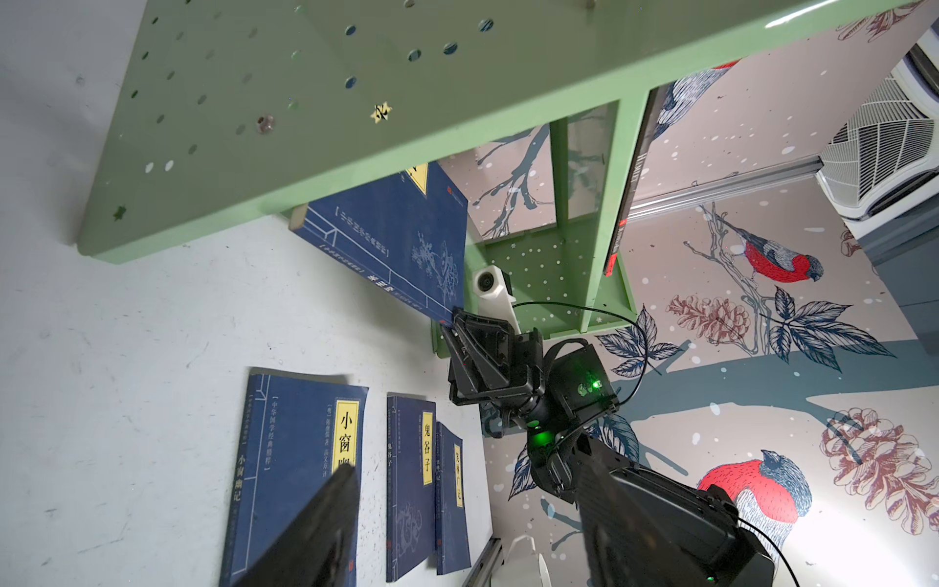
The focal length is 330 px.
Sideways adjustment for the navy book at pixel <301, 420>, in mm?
left by 137 millimetres
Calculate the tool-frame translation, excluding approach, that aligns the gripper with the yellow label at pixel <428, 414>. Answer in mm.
left by 57 millimetres and down by 309 millimetres
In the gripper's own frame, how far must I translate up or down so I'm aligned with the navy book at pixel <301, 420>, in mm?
down by 130 millimetres
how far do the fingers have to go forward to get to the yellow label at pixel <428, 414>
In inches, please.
12 inches
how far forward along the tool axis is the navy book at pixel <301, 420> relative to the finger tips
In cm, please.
14 centimetres
